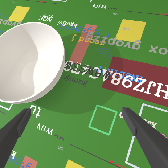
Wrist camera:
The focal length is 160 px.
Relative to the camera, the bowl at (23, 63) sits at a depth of 409 mm.
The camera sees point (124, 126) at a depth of 314 mm.
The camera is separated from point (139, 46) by 371 mm.
